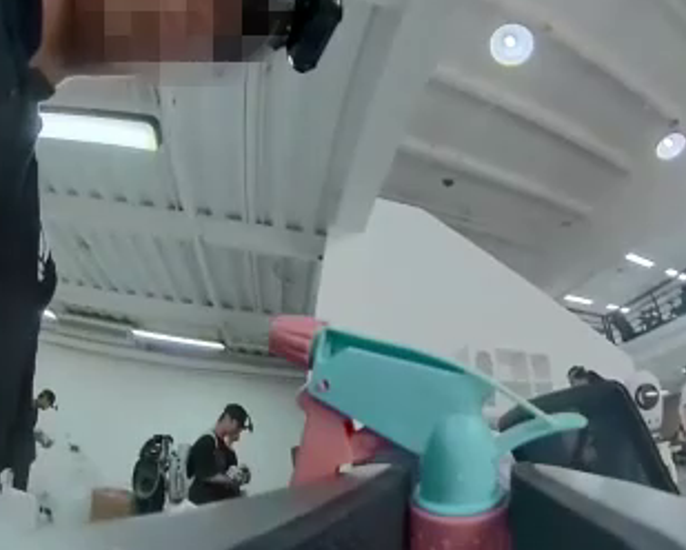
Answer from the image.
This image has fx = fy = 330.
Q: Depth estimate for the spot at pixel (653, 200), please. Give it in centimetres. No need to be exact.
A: 410
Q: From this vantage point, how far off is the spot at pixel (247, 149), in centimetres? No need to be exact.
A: 217
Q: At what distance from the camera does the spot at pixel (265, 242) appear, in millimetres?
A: 2764
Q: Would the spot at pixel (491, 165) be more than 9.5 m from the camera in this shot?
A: no
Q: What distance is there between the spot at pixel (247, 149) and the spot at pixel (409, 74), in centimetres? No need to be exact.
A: 119
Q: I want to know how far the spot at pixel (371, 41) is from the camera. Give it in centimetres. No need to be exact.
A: 145
